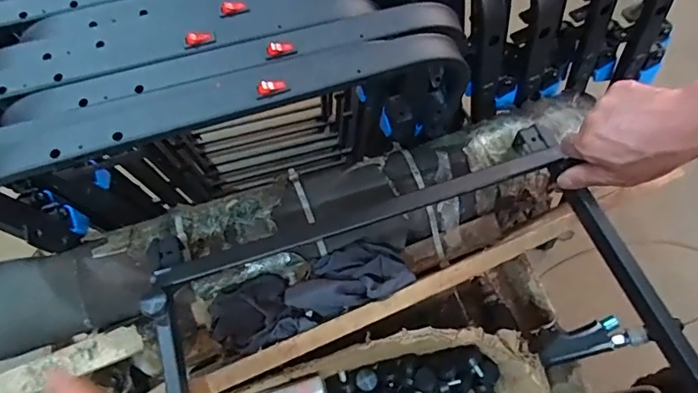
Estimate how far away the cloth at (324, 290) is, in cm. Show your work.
Opposite edges: (212, 333), (400, 254)
True span ~ 23.3 cm
Apparent span = sqrt((400 - 212)**2 + (333 - 254)**2) = 204 px
Focal length ~ 490 px
Depth = focal length * true span / apparent span = 490 * 23.3 / 204 = 56.0 cm
